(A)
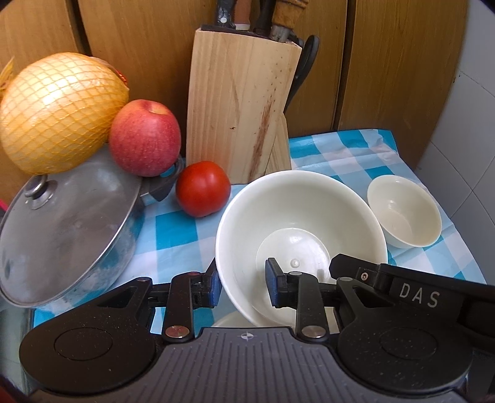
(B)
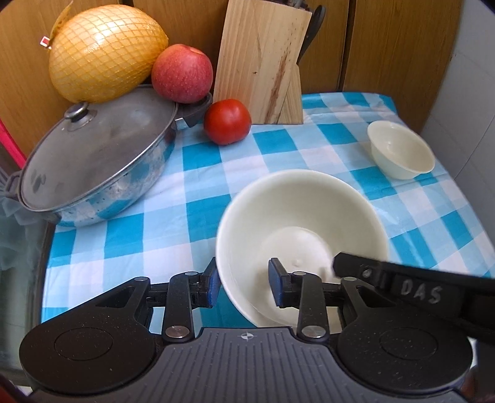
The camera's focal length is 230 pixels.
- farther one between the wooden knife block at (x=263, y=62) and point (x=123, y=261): the wooden knife block at (x=263, y=62)
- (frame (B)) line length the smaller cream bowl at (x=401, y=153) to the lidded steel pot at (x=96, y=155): 42.3 cm
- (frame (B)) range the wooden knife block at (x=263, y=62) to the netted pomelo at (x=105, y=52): 21.0 cm
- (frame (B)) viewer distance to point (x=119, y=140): 21.6 cm
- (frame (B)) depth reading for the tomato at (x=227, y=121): 29.9 cm
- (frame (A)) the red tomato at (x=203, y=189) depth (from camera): 26.4 cm
